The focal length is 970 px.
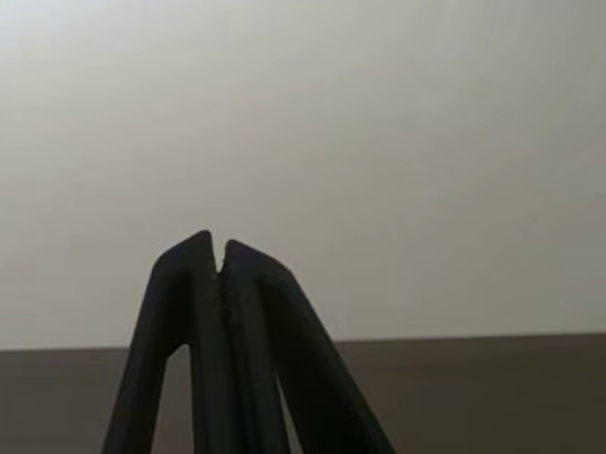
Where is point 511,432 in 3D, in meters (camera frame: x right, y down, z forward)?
(0.084, 0.086, 0.418)

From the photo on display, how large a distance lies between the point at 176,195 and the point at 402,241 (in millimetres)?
98

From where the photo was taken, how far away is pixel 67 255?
386mm

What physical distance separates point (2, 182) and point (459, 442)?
0.228 metres

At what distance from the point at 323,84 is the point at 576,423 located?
0.673 ft

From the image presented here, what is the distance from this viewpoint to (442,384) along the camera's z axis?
1.279ft

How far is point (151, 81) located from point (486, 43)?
0.603ft

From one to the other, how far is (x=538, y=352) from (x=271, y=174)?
0.138 metres

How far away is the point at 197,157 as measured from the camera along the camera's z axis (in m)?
0.449

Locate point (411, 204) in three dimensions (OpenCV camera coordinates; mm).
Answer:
(44, -8, 435)

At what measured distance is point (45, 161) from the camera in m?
0.437

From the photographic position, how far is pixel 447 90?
1.691 ft

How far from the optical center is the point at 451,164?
463 millimetres

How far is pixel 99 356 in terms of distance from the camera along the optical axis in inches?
13.79

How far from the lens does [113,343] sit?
0.349 meters

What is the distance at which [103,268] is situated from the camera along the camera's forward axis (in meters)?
0.382

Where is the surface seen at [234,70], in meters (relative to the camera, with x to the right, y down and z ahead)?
(-0.038, -0.080, 0.513)
